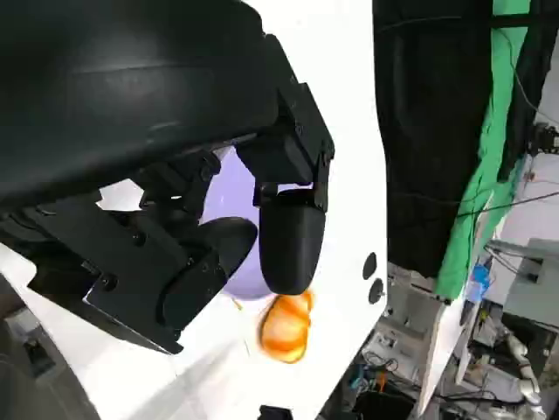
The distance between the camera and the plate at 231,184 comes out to 0.348 meters.
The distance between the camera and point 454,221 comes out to 0.928 meters.
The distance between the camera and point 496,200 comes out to 1.129 meters.
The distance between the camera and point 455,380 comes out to 2.899 meters.
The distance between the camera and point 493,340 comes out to 2.615 meters.
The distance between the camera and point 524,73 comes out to 0.915 meters.
